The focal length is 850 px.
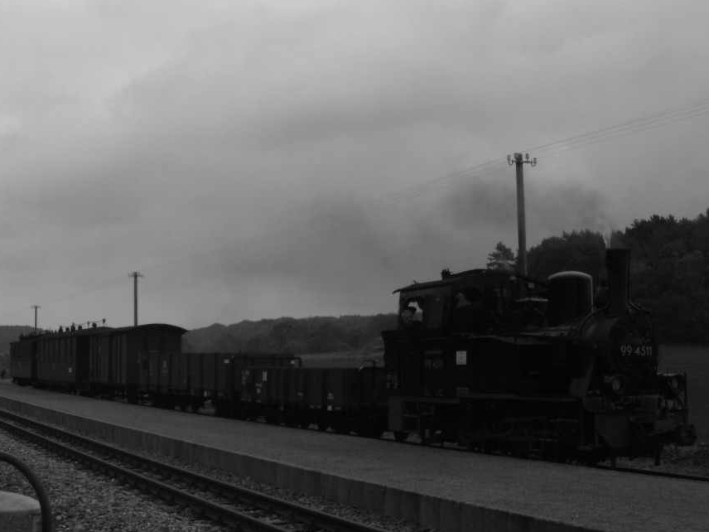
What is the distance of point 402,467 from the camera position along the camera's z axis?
45.3 ft

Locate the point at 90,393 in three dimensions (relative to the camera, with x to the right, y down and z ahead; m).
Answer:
(-14.31, 6.90, 46.46)

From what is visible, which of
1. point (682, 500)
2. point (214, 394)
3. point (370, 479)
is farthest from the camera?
point (214, 394)

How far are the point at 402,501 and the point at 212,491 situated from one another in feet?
12.9

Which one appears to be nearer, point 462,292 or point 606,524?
point 606,524

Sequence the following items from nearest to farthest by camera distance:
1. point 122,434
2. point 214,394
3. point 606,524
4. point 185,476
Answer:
1. point 606,524
2. point 185,476
3. point 122,434
4. point 214,394

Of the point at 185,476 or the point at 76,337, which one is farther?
the point at 76,337

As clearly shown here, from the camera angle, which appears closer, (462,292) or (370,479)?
(370,479)

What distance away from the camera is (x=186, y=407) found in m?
38.3

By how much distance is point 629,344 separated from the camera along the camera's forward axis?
13.7m

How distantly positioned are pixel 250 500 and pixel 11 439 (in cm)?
1394

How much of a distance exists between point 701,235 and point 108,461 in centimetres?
3832

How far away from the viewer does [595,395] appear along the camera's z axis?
43.9 ft

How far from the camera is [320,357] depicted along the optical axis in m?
57.3

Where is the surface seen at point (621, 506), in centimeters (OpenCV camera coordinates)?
(306, 276, 964)

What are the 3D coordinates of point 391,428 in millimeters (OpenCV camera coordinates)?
(806, 3527, 18438)

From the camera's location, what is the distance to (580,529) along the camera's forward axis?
7961 millimetres

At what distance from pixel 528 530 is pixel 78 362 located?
41392mm

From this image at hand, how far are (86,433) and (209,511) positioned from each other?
15030 millimetres

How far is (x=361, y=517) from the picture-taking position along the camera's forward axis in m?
11.1

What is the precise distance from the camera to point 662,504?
9.79m

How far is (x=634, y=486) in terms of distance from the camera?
37.1ft

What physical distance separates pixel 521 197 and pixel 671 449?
9.45 metres
